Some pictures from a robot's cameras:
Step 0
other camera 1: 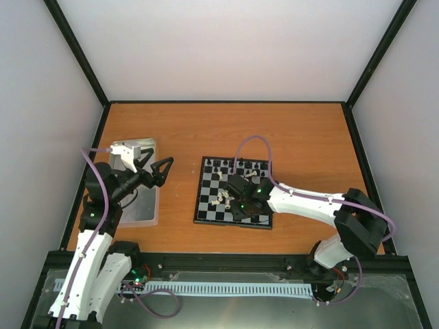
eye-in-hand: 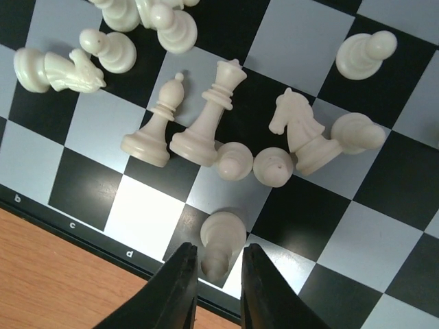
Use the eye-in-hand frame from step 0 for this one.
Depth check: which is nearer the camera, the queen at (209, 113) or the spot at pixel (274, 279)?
The spot at pixel (274, 279).

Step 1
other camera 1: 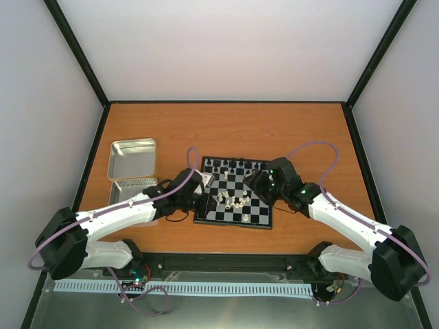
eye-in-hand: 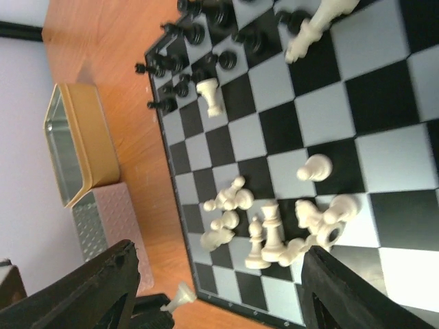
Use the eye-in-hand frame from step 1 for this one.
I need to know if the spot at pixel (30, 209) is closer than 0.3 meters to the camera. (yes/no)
No.

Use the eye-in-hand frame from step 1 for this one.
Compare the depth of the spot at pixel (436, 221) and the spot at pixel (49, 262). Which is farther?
The spot at pixel (49, 262).

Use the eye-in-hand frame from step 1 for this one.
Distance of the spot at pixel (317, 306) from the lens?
0.081 meters.

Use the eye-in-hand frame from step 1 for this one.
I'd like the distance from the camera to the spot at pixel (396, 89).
0.132 meters.

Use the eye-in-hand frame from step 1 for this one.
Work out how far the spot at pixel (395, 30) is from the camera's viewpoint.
0.129 meters.

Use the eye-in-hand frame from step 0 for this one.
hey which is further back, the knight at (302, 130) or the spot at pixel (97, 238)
The spot at pixel (97, 238).

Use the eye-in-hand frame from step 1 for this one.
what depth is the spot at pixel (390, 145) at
0.138 meters.

